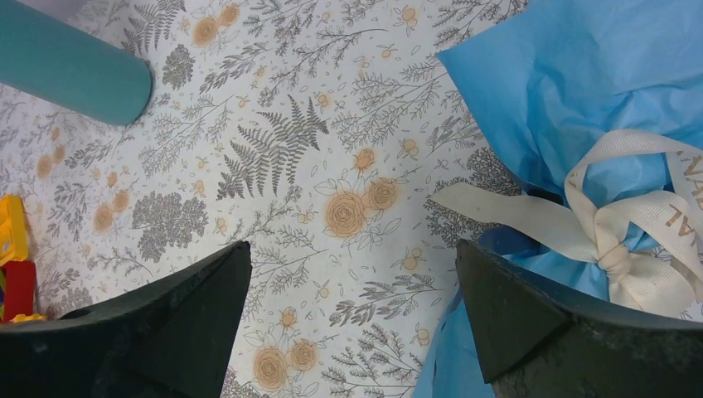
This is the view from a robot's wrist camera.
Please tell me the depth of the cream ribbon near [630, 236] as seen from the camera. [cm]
19.1

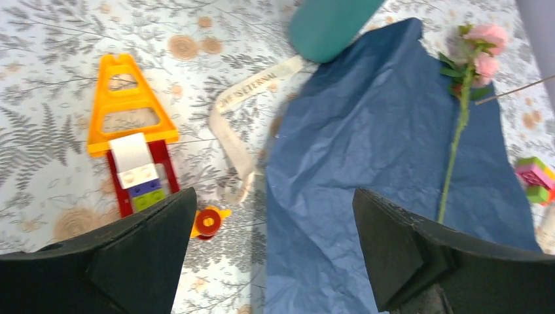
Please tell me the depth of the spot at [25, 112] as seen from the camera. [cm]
31.1

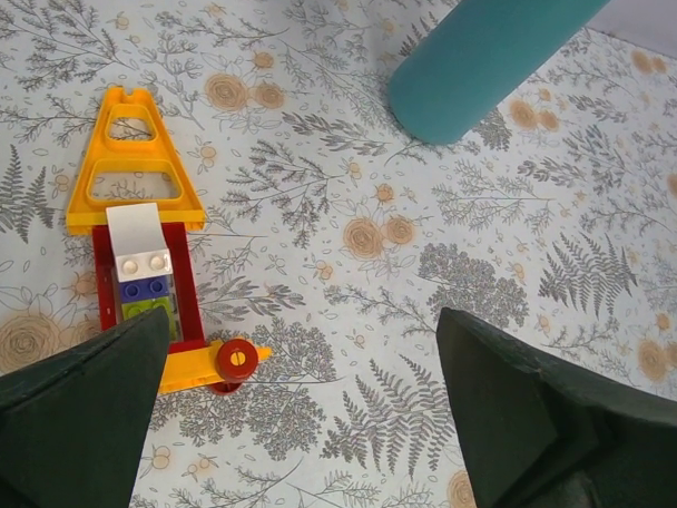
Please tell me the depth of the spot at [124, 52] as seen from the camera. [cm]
40.2

